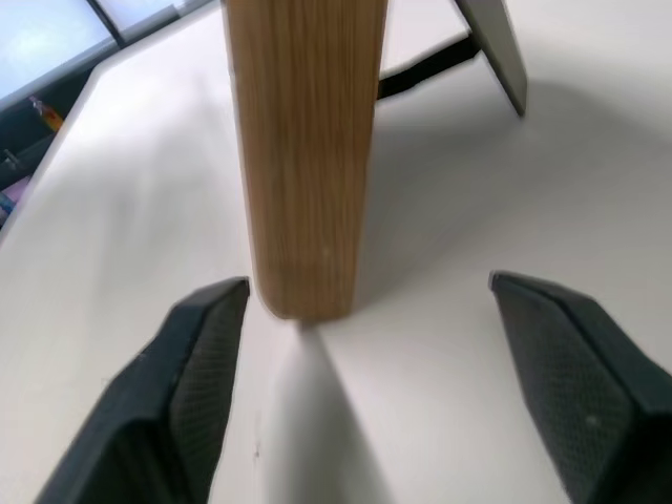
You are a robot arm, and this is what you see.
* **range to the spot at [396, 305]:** 12.2 centimeters
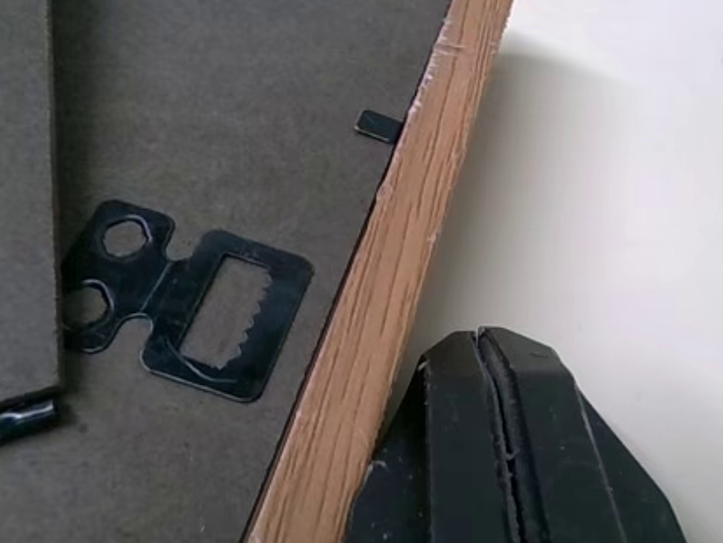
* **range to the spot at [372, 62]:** 11.3 centimeters
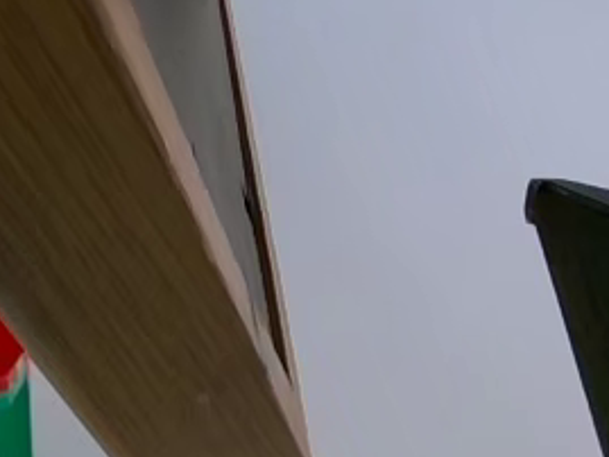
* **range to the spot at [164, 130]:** 8.4 centimeters
